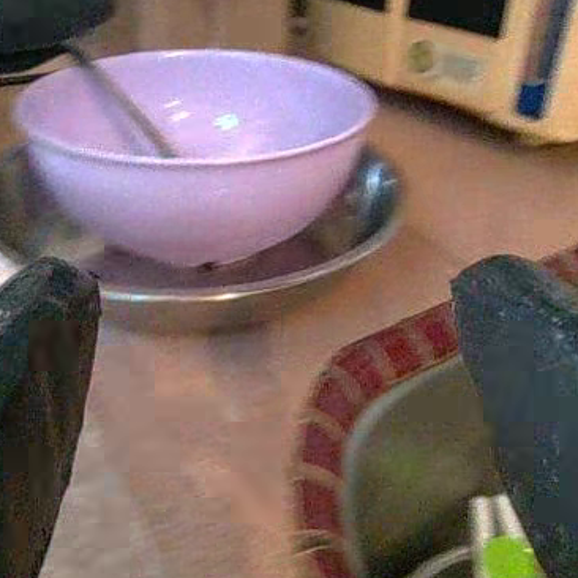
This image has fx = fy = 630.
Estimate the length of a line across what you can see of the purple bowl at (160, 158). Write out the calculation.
Actual size ≈ 11.9 cm
Opposite edges: (32, 158), (356, 158)
Apparent size = 356 - 32 = 324 px
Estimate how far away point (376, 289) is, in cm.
25.6
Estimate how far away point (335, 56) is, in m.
0.45
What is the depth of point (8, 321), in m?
0.07
